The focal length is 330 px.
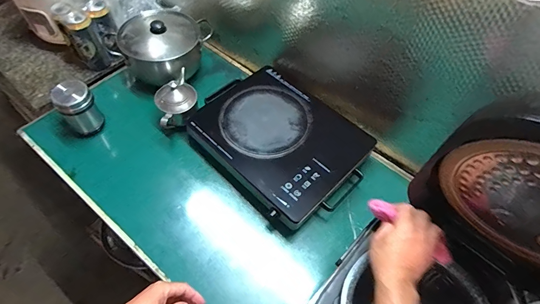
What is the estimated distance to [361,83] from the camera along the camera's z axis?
83.8 cm

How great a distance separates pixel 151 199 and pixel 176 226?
10.5cm

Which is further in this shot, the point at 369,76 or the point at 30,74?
the point at 30,74

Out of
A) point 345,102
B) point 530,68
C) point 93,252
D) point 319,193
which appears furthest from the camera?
point 93,252

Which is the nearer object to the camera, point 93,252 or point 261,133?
point 261,133

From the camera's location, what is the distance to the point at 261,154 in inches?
31.50

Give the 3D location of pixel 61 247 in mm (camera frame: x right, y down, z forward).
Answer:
(-903, 415, 1435)

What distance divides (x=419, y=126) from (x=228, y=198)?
495 mm

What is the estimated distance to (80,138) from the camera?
89.4 cm

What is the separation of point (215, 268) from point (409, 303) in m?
0.41

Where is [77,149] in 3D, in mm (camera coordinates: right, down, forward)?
(-513, -7, 885)

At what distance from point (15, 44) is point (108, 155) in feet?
1.91

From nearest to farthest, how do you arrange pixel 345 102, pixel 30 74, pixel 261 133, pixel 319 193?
pixel 319 193
pixel 261 133
pixel 345 102
pixel 30 74

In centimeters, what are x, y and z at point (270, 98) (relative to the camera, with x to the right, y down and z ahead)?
(0.1, -14.7, 91.2)

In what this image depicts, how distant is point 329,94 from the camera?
95.8 centimetres

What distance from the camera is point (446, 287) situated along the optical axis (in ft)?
2.44

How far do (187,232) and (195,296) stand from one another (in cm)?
19.7

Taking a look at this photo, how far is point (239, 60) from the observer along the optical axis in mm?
1086

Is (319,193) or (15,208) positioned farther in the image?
(15,208)

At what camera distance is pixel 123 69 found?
1.05 meters

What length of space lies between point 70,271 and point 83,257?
79 mm

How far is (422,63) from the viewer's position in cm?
67.6

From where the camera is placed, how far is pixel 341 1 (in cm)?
71.3
